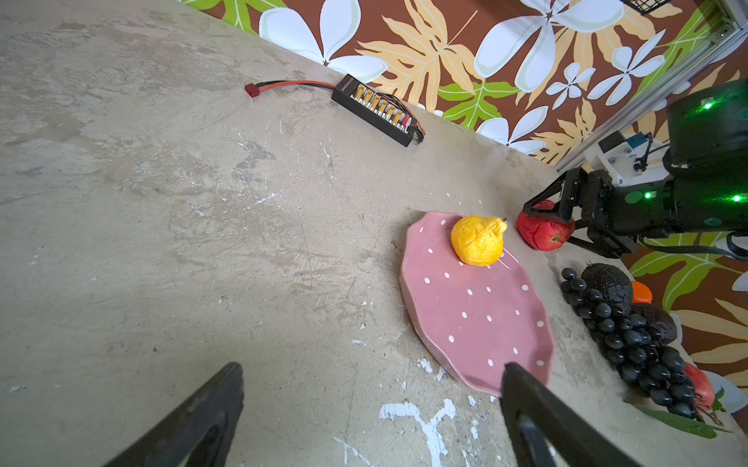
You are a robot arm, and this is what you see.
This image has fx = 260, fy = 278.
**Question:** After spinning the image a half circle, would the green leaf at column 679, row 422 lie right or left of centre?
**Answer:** left

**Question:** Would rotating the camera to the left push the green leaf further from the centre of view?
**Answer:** yes

